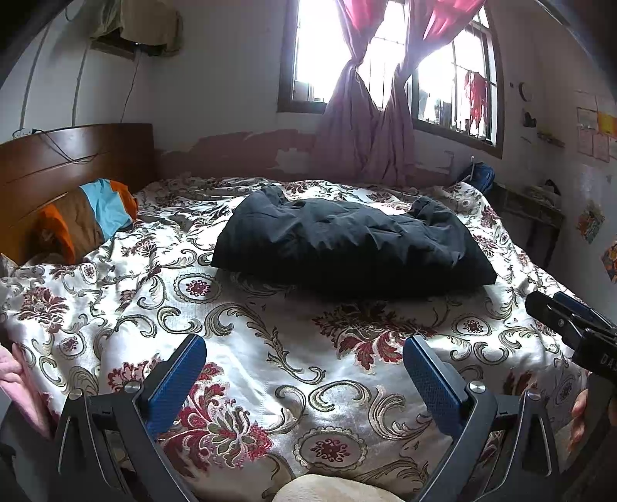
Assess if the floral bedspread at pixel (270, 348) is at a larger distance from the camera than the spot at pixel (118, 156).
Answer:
No.
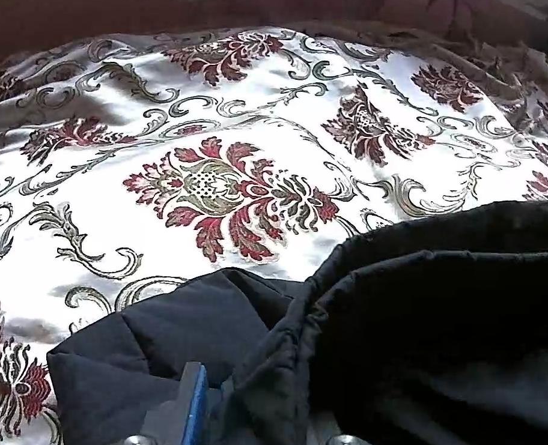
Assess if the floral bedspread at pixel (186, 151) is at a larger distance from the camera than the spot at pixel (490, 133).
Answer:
No.
